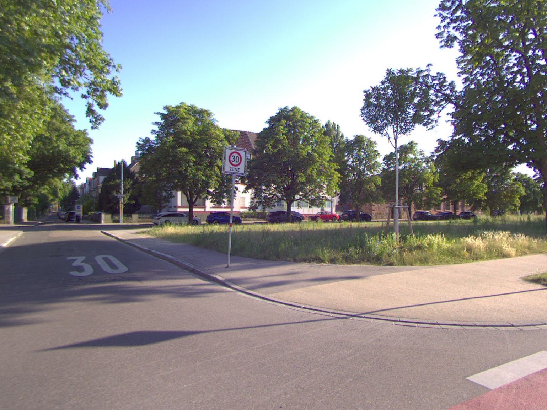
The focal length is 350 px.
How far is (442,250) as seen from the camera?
10.7 metres

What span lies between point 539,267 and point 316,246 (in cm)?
550

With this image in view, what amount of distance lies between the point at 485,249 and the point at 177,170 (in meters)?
27.0

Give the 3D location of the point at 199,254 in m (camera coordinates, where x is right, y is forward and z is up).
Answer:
(-2.25, 10.73, -1.46)

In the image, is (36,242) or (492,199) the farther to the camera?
(492,199)

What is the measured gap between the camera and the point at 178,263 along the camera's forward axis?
1001 cm

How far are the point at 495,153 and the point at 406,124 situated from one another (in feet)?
25.3

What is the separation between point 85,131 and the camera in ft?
160

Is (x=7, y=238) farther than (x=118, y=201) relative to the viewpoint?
No

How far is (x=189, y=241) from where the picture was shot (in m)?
14.7

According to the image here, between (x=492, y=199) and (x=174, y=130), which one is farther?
(x=492, y=199)

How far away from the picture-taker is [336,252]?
995 centimetres

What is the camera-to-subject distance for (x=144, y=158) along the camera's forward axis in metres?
29.1

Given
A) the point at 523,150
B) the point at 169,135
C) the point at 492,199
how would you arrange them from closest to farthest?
1. the point at 523,150
2. the point at 169,135
3. the point at 492,199

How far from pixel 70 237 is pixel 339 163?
32.1 metres

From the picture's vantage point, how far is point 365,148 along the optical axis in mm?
42317

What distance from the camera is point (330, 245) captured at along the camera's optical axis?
10874mm

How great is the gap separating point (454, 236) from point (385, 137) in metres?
4.21

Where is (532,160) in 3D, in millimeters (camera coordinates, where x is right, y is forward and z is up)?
(12919, 17302, 2154)

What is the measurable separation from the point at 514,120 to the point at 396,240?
11934 millimetres

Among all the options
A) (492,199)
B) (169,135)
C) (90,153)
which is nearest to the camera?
(169,135)

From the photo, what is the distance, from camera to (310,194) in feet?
137

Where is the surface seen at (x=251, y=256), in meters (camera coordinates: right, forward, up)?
(-0.61, 9.97, -1.42)
